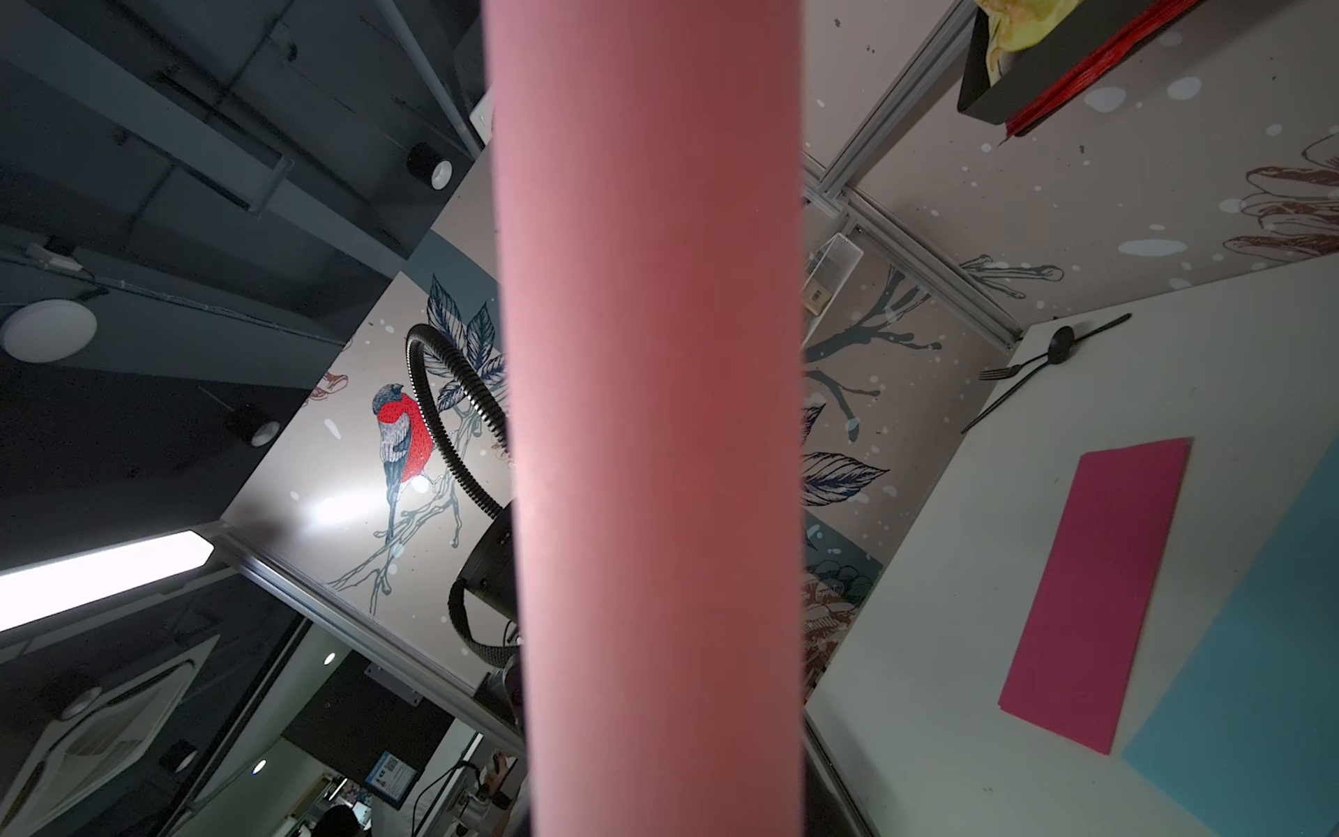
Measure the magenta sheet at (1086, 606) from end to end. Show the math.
True span ≈ 29.5 cm
Endpoints: (1053, 731), (1129, 447)
Span in the image = sqrt((1129 - 1053)^2 + (731 - 447)^2) = 294 px
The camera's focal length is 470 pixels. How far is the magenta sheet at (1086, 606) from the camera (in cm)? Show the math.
Depth = focal length * true span / span in the image = 470 * 29.5 / 294 = 47.2 cm
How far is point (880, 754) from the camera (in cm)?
57.9
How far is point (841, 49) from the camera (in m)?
0.625
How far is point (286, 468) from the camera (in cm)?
77.9
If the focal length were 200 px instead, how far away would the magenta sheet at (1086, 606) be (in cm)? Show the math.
Depth = focal length * true span / span in the image = 200 * 29.5 / 294 = 20.1 cm
